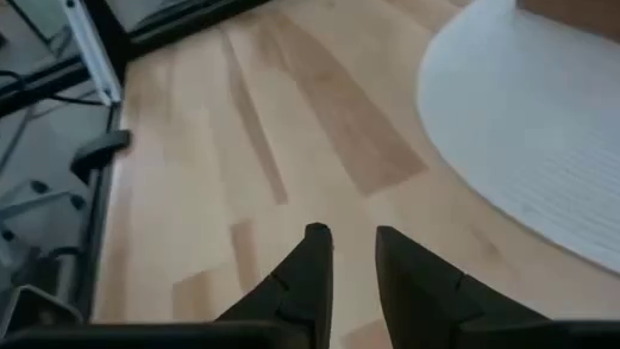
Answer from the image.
distance from camera to point (381, 104)?
30.1 cm
distance from camera to point (98, 12)?
48.9 cm
distance from camera to point (597, 329)?
3.5 cm
distance from camera to point (236, 193)?
27.9 cm
distance from camera to point (318, 51)?
39.0 cm
